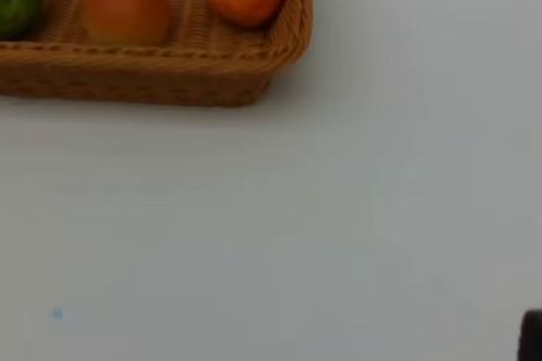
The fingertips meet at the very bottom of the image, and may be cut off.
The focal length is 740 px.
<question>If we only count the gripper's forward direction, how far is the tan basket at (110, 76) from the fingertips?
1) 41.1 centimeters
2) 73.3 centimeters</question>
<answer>1)</answer>
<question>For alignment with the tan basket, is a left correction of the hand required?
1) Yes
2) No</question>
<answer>1)</answer>
